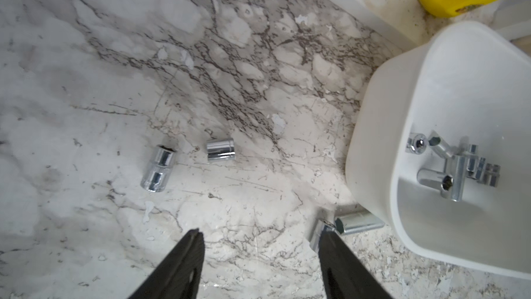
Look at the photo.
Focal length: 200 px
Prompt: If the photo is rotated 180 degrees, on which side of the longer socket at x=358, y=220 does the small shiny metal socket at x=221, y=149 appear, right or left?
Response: right

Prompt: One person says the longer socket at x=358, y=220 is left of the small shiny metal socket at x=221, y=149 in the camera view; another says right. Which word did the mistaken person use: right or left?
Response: left

